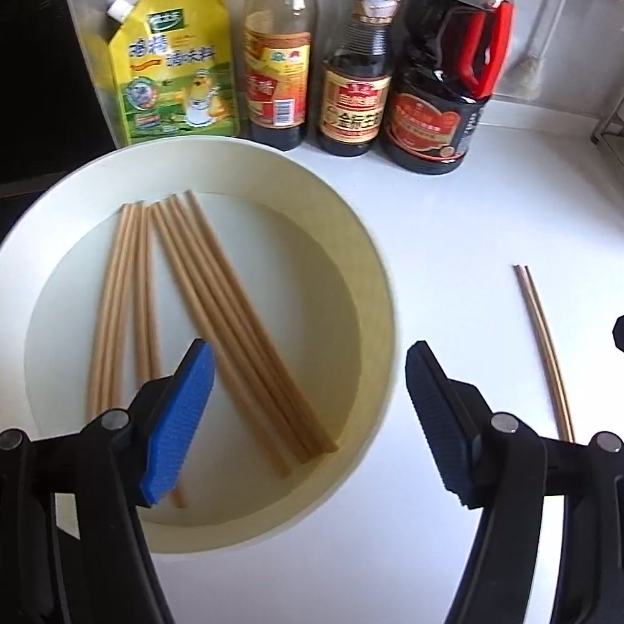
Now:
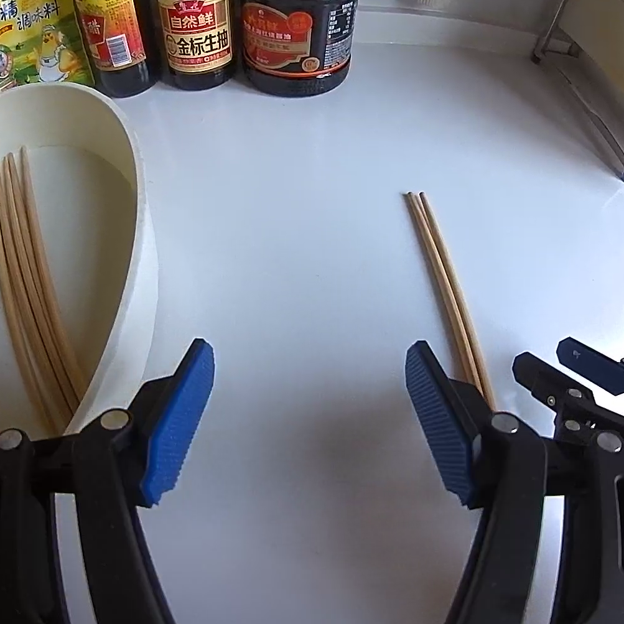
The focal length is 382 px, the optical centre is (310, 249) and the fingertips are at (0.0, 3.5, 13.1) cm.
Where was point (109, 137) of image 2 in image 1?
[301, 197]
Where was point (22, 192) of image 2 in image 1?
[202, 233]
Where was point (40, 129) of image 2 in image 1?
[211, 177]
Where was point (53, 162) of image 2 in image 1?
[227, 210]
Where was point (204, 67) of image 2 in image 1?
[358, 139]
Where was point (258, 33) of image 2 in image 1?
[411, 120]
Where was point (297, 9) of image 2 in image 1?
[451, 109]
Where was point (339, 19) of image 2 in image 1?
[475, 119]
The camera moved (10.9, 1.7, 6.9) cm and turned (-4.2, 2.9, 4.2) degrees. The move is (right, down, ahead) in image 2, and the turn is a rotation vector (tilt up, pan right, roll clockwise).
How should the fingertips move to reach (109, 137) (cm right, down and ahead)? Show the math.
In image 1: (301, 197)
Lens distortion: too large to triangulate
Depth by eye ≈ 21.1 cm
Right of the camera ≈ -12.8 cm
Down from the camera ≈ -7.1 cm
Offset = (right, down, depth) - fingertips = (-12.8, -7.1, 21.1) - (0.0, 3.5, 13.1) = (-12.8, -10.6, 8.0) cm
Between the fingers? no
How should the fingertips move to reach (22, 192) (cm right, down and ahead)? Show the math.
In image 1: (202, 233)
Lens distortion: too large to triangulate
Depth by eye ≈ 22.0 cm
Right of the camera ≈ -21.3 cm
Down from the camera ≈ -4.2 cm
Offset = (right, down, depth) - fingertips = (-21.3, -4.2, 22.0) - (0.0, 3.5, 13.1) = (-21.3, -7.7, 8.9) cm
Between the fingers? no
